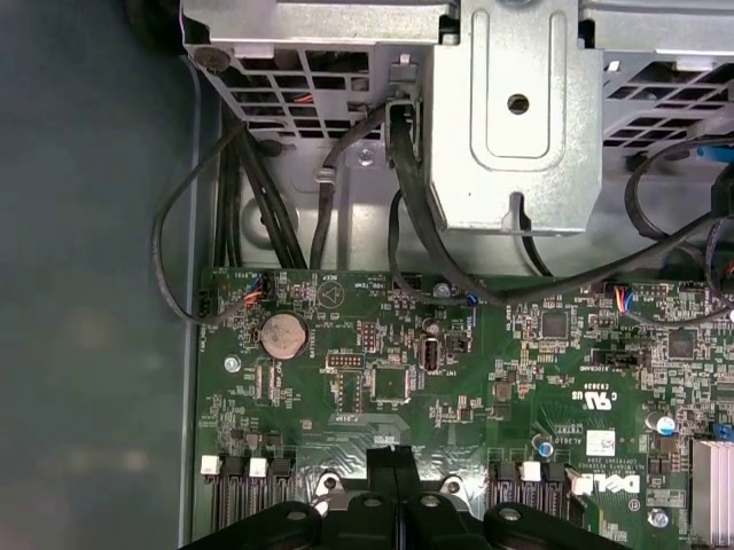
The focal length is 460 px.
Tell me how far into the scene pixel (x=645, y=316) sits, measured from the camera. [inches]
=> Approximately 8.1 in.
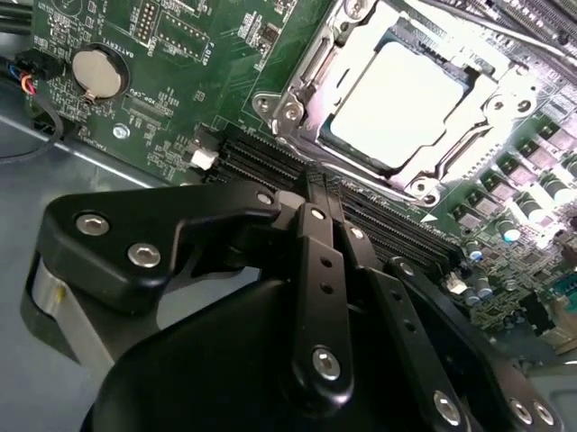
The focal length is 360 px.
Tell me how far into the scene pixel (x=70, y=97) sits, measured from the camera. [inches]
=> Approximately 6.3 in.
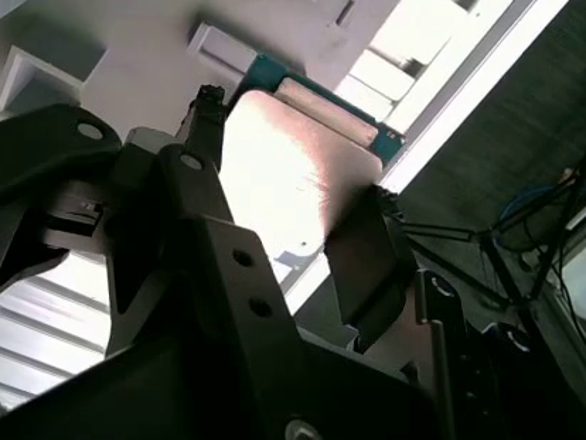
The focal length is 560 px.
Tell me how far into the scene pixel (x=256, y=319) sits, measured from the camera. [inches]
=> Approximately 3.0 in.
